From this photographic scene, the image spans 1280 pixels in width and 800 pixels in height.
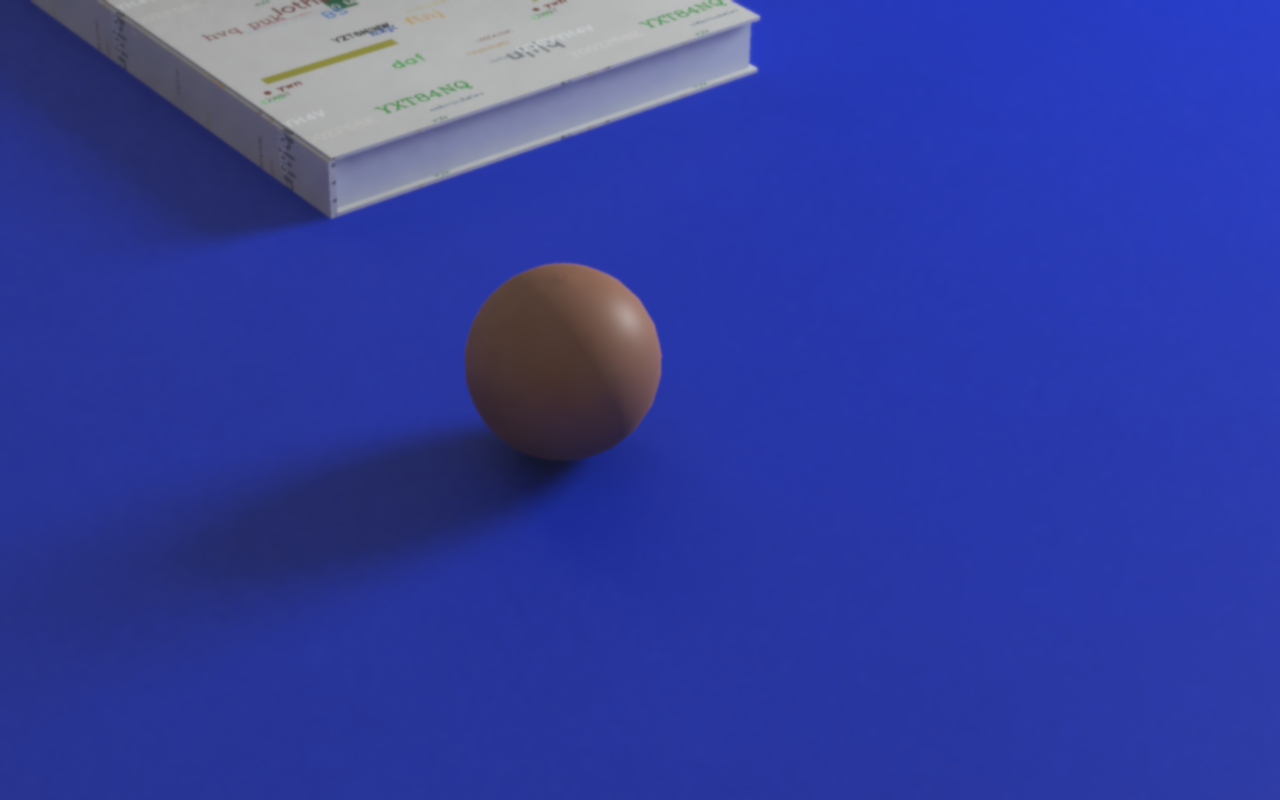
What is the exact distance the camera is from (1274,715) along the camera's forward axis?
20.94 inches

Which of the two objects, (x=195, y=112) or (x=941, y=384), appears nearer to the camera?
(x=941, y=384)

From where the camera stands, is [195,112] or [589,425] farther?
[195,112]

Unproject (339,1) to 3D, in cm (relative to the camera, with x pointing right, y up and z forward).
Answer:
(-8.3, 11.0, 75.8)

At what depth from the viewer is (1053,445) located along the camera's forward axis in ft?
2.000

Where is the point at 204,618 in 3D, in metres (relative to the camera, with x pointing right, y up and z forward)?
(-0.088, -0.044, 0.552)

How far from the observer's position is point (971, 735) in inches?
20.68

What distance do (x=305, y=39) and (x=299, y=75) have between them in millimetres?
22

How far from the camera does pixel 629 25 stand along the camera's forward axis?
74.8 cm

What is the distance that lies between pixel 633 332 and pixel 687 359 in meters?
0.057

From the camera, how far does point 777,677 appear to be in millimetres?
539

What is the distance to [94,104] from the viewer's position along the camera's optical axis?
74.1 cm

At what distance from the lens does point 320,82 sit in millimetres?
716

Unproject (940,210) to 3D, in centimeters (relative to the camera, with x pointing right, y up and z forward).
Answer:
(7.7, 4.8, 69.9)

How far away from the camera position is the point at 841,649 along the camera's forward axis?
21.53 inches

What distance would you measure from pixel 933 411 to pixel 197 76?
0.750ft

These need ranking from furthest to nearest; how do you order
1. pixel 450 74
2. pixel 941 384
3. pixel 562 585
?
pixel 450 74, pixel 941 384, pixel 562 585

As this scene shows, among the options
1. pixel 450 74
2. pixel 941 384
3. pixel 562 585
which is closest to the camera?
pixel 562 585

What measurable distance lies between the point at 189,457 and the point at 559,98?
0.173 m

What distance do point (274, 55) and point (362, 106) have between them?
0.039 m

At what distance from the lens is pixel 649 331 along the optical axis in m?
0.587

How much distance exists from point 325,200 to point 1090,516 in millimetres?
217
